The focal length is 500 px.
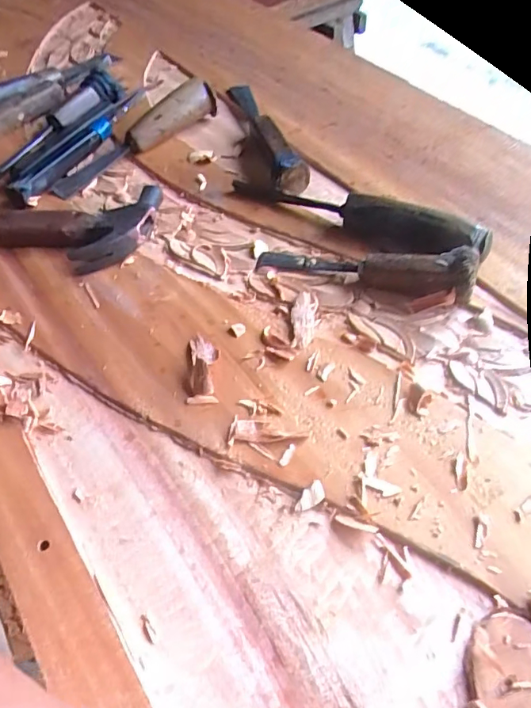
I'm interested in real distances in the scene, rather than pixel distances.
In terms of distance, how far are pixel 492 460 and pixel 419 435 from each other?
4.8 cm

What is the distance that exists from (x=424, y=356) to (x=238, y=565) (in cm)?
20.1

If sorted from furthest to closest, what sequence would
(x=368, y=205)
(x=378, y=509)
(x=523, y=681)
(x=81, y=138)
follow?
(x=81, y=138) → (x=368, y=205) → (x=378, y=509) → (x=523, y=681)

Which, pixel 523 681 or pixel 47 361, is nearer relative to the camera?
pixel 523 681

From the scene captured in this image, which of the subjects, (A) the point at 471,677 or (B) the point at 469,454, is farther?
(B) the point at 469,454

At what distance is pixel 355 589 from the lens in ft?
0.964

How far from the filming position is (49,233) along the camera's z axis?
0.459 m

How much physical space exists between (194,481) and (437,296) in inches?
9.13

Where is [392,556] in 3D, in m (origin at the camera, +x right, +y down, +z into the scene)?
(0.077, 0.122, 0.301)

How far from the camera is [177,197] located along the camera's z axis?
0.506 m

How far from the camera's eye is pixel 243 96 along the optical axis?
599 mm

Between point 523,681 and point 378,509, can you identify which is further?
point 378,509

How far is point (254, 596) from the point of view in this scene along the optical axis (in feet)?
0.969

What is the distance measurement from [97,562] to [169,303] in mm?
208

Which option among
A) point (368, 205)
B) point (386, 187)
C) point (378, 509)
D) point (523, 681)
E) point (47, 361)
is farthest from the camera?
point (386, 187)

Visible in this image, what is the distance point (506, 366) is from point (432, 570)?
6.36 inches

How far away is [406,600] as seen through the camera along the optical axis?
288mm

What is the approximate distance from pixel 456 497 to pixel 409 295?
162 mm

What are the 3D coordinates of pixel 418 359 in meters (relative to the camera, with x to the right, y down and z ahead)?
(0.117, 0.005, 0.378)

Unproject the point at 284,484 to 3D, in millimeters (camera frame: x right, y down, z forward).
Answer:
(13, 86, 330)

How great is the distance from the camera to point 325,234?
45.8 centimetres

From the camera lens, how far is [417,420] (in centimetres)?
34.7

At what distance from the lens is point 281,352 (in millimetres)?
385
